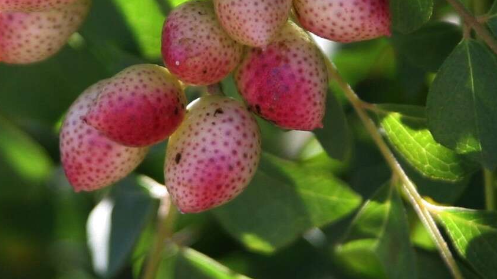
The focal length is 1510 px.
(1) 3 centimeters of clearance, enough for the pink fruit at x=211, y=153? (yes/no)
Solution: Yes
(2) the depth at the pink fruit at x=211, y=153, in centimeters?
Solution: Approximately 23.6 centimeters
